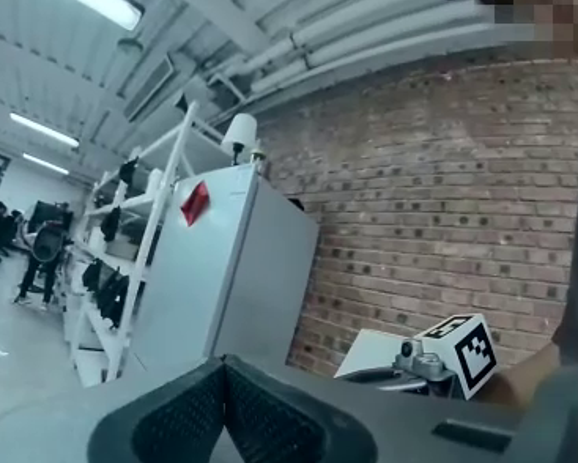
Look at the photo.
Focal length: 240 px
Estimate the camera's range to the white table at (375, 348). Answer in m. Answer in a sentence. Looking through the camera, the white table at (375, 348) is about 0.50 m away.
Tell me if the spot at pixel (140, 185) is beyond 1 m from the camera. yes
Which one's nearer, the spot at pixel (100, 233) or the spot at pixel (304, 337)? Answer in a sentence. In the depth comparison of the spot at pixel (100, 233) and the spot at pixel (304, 337), the closer one is the spot at pixel (304, 337).
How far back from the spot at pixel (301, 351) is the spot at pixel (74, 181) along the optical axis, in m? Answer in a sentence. The front-to-back separation from the spot at pixel (301, 351) back to the spot at pixel (74, 181) is 2.87 m.
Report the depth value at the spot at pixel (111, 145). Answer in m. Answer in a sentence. The z-distance from the camera to the spot at pixel (111, 145) is 3.43 m.
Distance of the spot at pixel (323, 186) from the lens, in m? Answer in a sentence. From where the picture was taken, the spot at pixel (323, 186) is about 1.35 m away.
